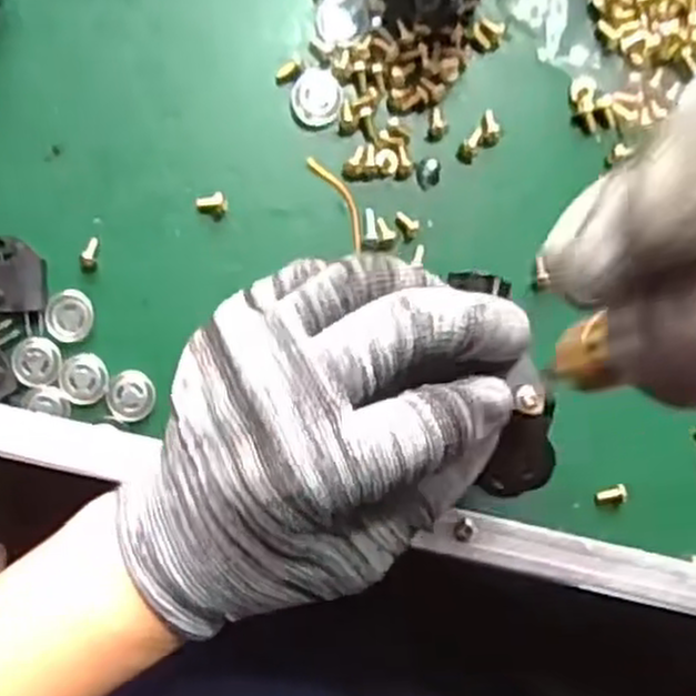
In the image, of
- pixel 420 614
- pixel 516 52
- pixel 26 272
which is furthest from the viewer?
pixel 420 614

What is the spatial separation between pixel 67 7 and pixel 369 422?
0.657 feet

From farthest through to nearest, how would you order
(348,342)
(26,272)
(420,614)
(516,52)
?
1. (420,614)
2. (516,52)
3. (26,272)
4. (348,342)

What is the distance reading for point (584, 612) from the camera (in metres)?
0.403

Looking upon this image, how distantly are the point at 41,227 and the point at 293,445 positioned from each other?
15.3cm

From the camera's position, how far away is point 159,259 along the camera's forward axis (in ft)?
1.065

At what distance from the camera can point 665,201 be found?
0.156 m

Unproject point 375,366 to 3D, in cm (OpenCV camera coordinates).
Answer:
(0.6, 0.6, 23.4)

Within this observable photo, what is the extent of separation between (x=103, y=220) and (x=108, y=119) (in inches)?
1.43

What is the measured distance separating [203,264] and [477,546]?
0.479 ft

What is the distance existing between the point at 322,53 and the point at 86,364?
0.141 metres

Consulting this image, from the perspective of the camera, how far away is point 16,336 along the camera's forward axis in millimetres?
311

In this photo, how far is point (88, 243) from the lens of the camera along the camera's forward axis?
31.7cm

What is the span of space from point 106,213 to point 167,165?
2.8cm

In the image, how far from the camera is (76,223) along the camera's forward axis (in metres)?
0.319

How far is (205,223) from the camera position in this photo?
1.074ft

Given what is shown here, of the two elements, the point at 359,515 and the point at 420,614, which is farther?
the point at 420,614

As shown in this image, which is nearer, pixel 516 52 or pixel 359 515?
pixel 359 515

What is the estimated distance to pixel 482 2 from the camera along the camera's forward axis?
13.47 inches

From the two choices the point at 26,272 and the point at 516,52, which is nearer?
the point at 26,272

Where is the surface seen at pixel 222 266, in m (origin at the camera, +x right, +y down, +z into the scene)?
(-0.048, -0.029, 0.330)

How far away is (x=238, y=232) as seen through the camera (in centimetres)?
33.0

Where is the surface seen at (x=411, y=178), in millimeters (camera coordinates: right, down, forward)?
(21, -60, 338)
